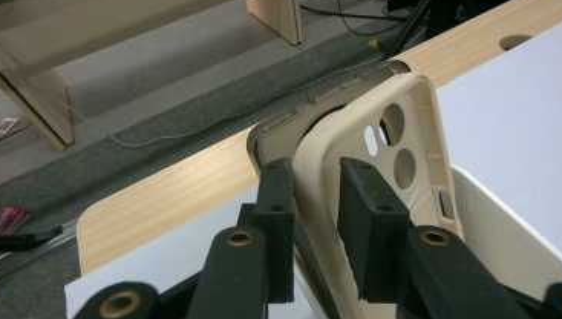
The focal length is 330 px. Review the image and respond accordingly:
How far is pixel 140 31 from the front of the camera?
1.402m

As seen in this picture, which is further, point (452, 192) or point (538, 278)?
point (452, 192)

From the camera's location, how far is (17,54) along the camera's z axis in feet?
4.074

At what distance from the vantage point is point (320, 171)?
9.7 centimetres

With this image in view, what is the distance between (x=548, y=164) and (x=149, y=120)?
1548mm

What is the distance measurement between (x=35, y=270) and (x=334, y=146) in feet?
4.439

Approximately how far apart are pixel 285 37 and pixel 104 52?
1157 mm

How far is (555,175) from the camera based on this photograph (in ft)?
0.854

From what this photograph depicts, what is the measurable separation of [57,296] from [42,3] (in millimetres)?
996

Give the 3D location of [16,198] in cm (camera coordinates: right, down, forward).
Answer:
(-107.5, 15.9, 136.5)

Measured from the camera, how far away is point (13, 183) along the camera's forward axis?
1426 mm

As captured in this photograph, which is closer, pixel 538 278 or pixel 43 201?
pixel 538 278

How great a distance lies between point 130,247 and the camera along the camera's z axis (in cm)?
31.0

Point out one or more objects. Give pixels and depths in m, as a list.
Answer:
- dark phone (271,132): 0.114 m
- bin (501,224): 0.148 m
- phone case (417,132): 0.150 m

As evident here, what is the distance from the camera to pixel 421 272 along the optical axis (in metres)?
0.061

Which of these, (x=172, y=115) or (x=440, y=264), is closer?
(x=440, y=264)

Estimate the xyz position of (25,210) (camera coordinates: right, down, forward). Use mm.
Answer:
(-977, 196, 1283)

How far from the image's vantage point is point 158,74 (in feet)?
5.970
